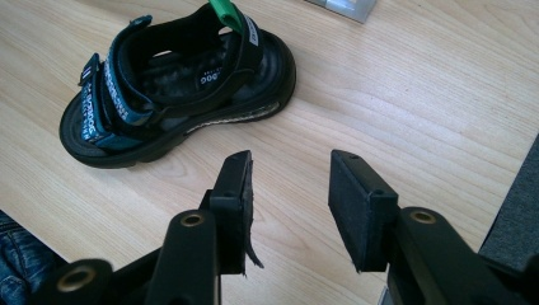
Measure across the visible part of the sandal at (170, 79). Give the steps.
True span ≈ 18.0 cm
Opposite edges: (62, 121), (279, 38)
Span in the image = √((279 − 62)² + (121 − 38)²) = 232 px
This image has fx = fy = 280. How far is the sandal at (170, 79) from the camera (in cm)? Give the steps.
Distance from the camera = focal length × true span ÷ span in the image = 280 × 18.0 ÷ 232 = 21.7 cm
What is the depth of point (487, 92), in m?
0.204
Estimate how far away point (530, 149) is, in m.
0.195
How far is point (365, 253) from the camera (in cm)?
7.6
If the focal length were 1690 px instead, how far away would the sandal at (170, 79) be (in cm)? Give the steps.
Distance from the camera = focal length × true span ÷ span in the image = 1690 × 18.0 ÷ 232 = 131.1 cm
